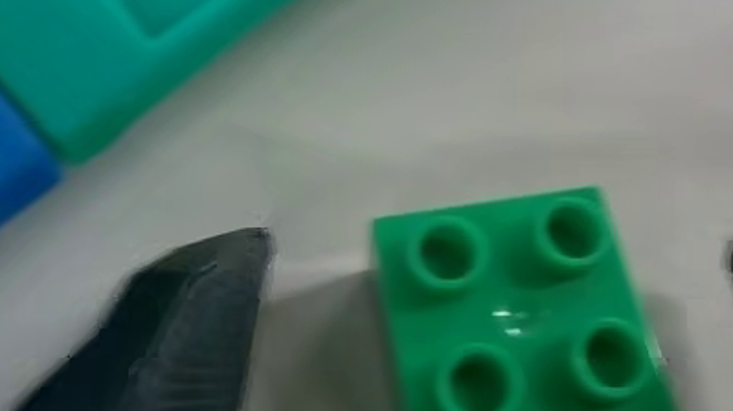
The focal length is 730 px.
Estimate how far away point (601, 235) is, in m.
0.09
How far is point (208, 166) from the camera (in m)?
0.10
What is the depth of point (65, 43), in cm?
7.7
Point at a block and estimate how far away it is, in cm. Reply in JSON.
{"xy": [522, 340], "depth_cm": 8.9}
